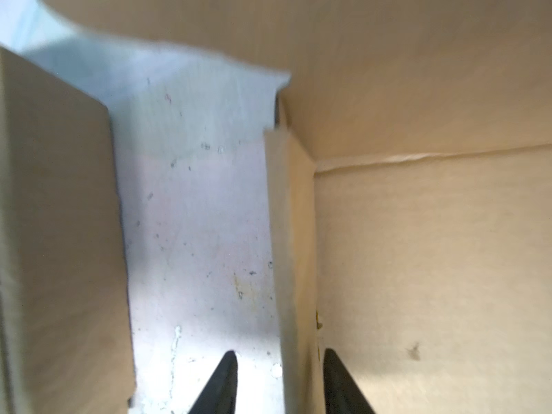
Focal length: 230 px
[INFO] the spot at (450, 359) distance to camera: 0.101m
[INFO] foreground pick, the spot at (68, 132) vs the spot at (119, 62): the spot at (68, 132)
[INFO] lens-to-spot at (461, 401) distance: 0.100m
